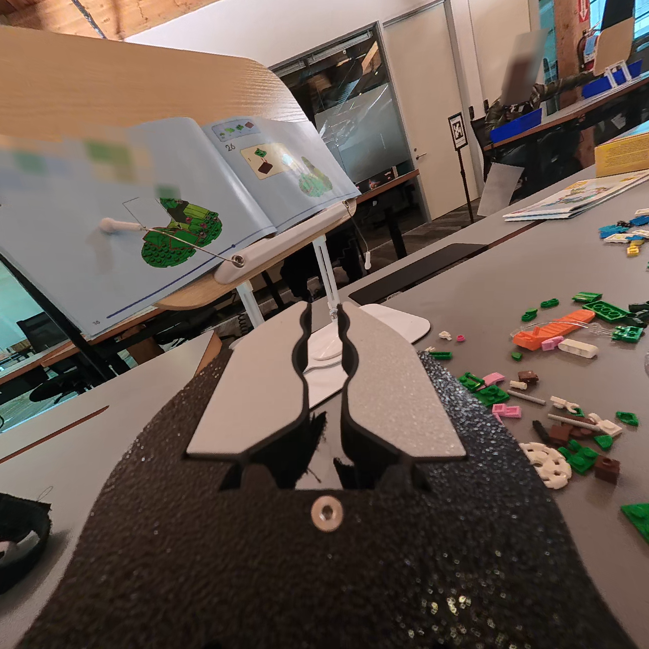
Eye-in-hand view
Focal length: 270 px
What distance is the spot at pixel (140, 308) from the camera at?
19.4 cm.

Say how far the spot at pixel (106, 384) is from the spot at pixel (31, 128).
49.1 cm.

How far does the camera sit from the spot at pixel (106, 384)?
53.7 cm.

